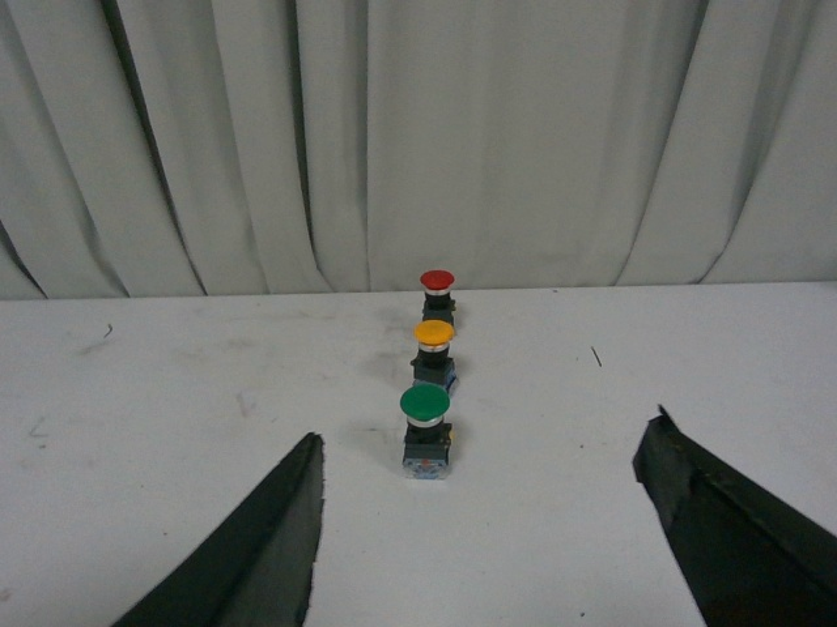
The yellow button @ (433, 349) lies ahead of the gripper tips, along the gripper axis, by 32.7 cm.
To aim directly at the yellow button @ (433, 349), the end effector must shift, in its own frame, down.
